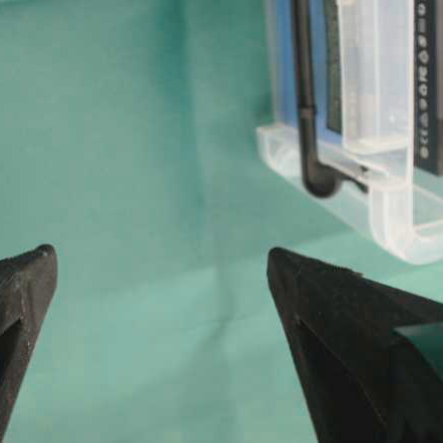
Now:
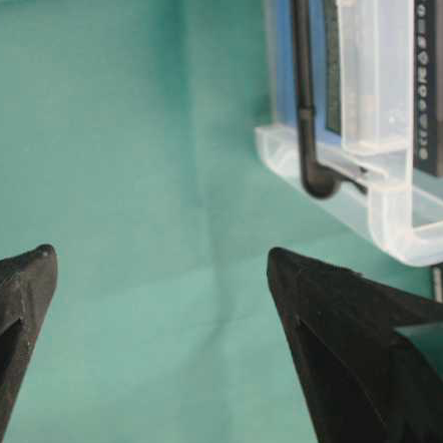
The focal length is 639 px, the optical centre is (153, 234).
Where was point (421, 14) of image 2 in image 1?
[421, 13]
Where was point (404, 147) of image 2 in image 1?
[404, 146]
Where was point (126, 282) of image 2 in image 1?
[128, 281]
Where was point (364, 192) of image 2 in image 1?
[365, 191]
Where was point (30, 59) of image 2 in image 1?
[31, 59]
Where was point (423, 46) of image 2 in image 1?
[423, 45]
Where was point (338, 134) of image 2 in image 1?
[339, 133]
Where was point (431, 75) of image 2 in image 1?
[431, 74]
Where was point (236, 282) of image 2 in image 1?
[237, 281]
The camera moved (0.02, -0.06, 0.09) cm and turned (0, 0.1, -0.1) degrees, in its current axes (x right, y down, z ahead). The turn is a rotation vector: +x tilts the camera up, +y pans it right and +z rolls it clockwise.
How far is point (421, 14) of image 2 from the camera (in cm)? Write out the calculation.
Match in image 1: (421, 13)
Lens distortion: small
With the camera's turn undone = (421, 13) rotated by (0, -0.1, 0.1) degrees = (420, 14)
Disparity in x = 420 - 421 = -1 px, too small to triangulate
Estimated depth ≈ 31.5 cm
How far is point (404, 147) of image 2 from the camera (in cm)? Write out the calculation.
Match in image 1: (404, 146)
Lens distortion: small
With the camera's turn undone = (404, 146) rotated by (0, -0.1, 0.1) degrees = (403, 146)
Disparity in x = 403 - 404 = -1 px, too small to triangulate
Estimated depth ≈ 27.2 cm
